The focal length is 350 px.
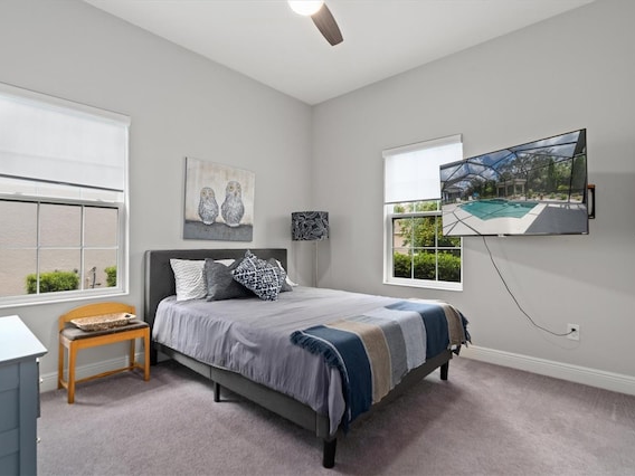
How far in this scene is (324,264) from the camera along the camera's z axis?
467cm

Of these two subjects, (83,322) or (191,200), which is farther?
(191,200)

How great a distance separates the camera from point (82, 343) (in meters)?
2.45

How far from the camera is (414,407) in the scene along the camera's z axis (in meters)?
2.37

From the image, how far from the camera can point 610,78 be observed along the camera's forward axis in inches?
107

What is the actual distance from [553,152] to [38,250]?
155 inches

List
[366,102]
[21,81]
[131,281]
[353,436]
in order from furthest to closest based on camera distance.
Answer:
1. [366,102]
2. [131,281]
3. [21,81]
4. [353,436]

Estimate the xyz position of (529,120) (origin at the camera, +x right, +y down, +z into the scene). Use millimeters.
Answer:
(1898, -1056, 3087)

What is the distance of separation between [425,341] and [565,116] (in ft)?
7.38

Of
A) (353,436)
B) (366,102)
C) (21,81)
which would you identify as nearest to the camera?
(353,436)

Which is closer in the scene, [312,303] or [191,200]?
[312,303]

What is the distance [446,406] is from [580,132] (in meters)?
2.09

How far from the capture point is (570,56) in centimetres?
288

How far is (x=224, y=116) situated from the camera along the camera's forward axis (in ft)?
12.7

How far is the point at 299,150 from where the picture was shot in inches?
186

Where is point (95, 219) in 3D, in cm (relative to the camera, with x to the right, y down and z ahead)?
(-191, -16, 299)

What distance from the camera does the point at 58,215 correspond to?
9.15 feet

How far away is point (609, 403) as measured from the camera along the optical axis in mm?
2431

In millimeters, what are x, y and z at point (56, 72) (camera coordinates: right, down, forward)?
(-2022, -1286, 2695)

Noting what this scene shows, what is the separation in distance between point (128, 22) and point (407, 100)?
284 cm

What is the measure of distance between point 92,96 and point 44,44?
1.43 ft

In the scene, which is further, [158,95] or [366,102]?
[366,102]

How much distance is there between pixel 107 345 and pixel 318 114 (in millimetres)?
3709
